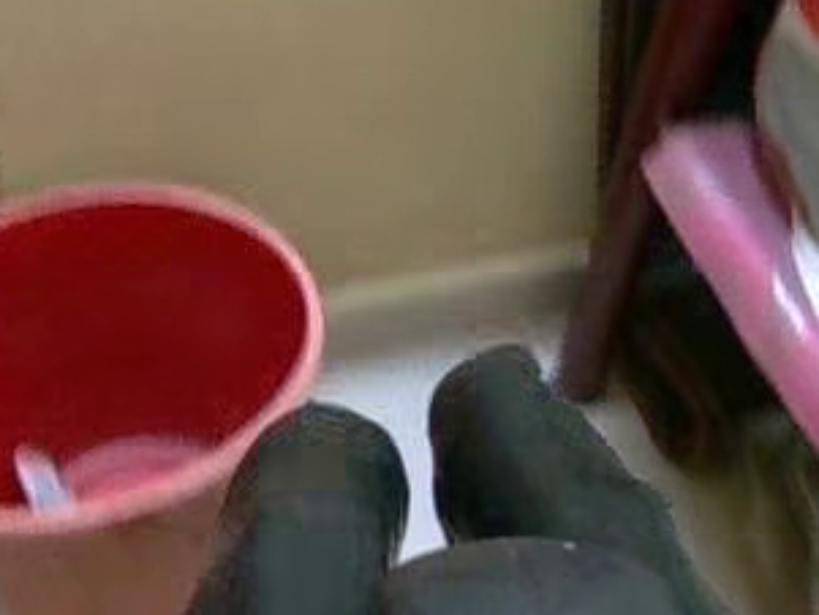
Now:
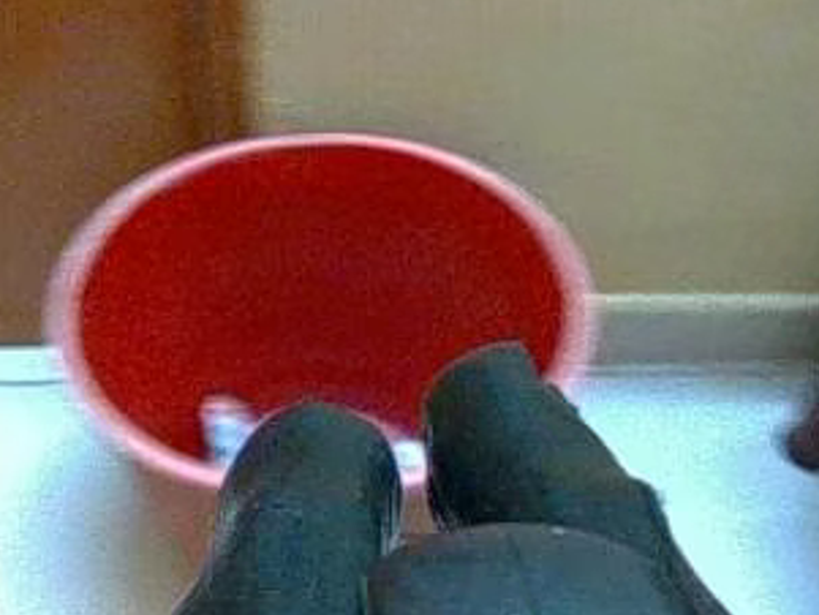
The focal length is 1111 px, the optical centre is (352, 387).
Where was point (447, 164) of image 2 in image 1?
[181, 203]
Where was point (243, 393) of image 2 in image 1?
[43, 445]
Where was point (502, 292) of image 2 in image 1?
[250, 304]
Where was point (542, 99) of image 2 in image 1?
[255, 124]
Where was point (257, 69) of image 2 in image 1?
out of view
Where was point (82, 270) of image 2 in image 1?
out of view
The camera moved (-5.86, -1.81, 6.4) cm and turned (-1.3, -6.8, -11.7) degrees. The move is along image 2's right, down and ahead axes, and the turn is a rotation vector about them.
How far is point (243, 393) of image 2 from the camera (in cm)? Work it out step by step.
In image 1: (43, 445)
Lens distortion: small
Corrected for the turn = (43, 445) rotated by (1.3, 6.8, 11.7) degrees = (178, 370)
Disparity in x = 178 - 243 = -65 px
Pixels from centre = 178 - 352 = -174 px
Depth = (focal length * move right - pixels from centre * move ahead) / disparity = (1111 * (-5.86) - (-174) * 6.4) / (-65) = (-6510.46 - (-1113.6)) / (-65) = -5396.86 / (-65) = 83.0 cm
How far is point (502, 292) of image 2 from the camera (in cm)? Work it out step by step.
In image 1: (250, 304)
Lens distortion: small
Corrected for the turn = (250, 304) rotated by (1.3, 6.8, 11.7) degrees = (403, 273)
Disparity in x = 403 - 502 = -99 px
Pixels from centre = 403 - 352 = 51 px
Depth = (focal length * move right - pixels from centre * move ahead) / disparity = (1111 * (-5.86) - 51 * 6.4) / (-99) = (-6510.46 - 326.4) / (-99) = -6836.86 / (-99) = 69.1 cm
